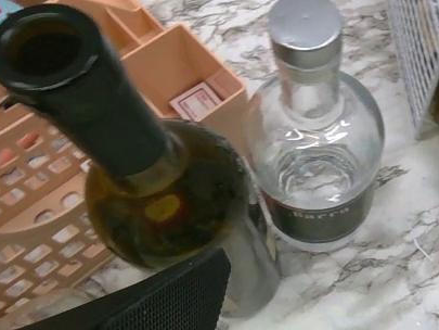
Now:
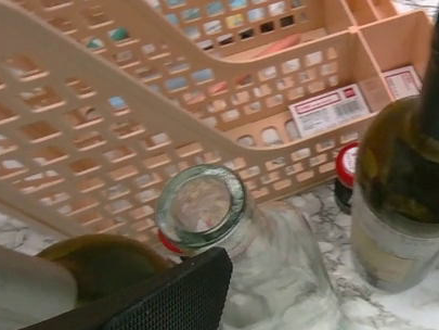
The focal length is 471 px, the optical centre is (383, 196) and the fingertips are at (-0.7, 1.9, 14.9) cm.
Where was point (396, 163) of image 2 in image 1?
[117, 215]
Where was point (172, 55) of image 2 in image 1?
out of view
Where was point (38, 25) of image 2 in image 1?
out of view
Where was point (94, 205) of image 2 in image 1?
out of view
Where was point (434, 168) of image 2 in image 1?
[153, 200]
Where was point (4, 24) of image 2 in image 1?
out of view
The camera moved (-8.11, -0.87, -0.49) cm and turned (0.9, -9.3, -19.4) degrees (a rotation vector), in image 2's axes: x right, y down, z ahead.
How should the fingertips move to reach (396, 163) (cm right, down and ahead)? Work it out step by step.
In image 1: (117, 215)
Lens distortion: small
Corrected for the turn = (117, 215) rotated by (-0.9, 9.3, 19.4) degrees = (216, 150)
Disparity in x = 216 - 396 = -180 px
Pixels from centre = 216 - 383 = -167 px
Depth = (focal length · move right - pixels from centre · move ahead) / disparity = (471 · (-8.11) - (-167) · (-0.49)) / (-180) = (-3819.81 - 81.83) / (-180) = -3901.64 / (-180) = 21.7 cm
Right of the camera = (x - centre x) · depth / focal length = (396 - 383) · 21.7 / 471 = 0.6 cm
Down from the camera = (y - centre y) · depth / focal length = (163 - 196) · 21.7 / 471 = -1.5 cm
From the fingertips = (right, down, depth) - fingertips = (0.6, -1.5, 21.7) - (-0.7, 1.9, 14.9) = (1.3, -3.4, 6.8) cm
Between the fingers? no
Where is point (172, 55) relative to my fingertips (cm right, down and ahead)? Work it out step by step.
In image 1: out of view, so can't triangulate
Depth ≈ 32.7 cm
Right of the camera ≈ -14.8 cm
Down from the camera ≈ -9.9 cm
From the fingertips = (right, down, depth) - fingertips = (-14.8, -9.9, 32.7) - (-0.7, 1.9, 14.9) = (-14.1, -11.8, 17.8) cm
Between the fingers? no
